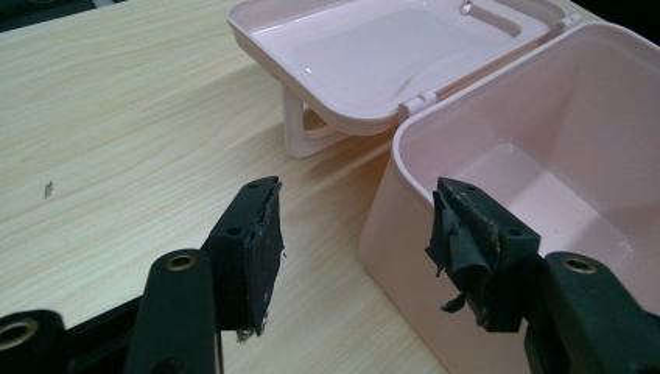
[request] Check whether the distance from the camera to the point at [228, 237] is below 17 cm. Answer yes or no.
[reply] yes
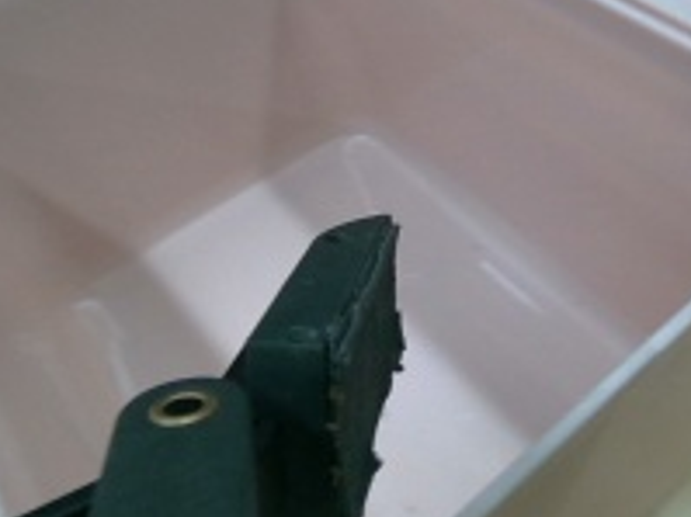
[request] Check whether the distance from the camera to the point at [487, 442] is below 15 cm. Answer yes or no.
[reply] no
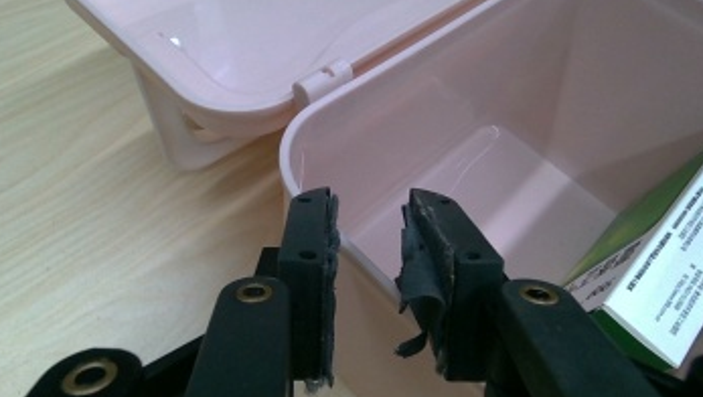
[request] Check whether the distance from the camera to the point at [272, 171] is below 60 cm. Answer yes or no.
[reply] yes
